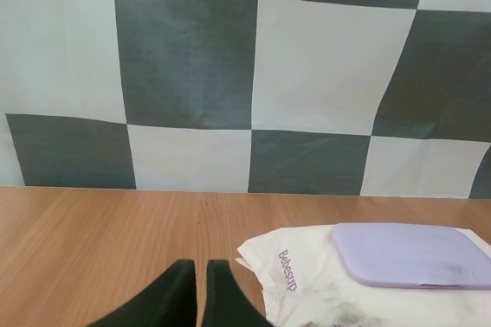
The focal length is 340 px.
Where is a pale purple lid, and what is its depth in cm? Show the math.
Pixel: (386, 254)
Edges: (339, 254), (487, 256)
Size in pixels = √((487 - 339)² + (256 - 254)²) = 148 px
Physical size ≈ 11.1 cm
Depth = focal length · physical size / size in pixels = 340 · 11.1 / 148 = 25.5 cm
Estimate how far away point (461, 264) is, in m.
0.232
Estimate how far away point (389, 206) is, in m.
0.443
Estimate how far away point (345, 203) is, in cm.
44.5
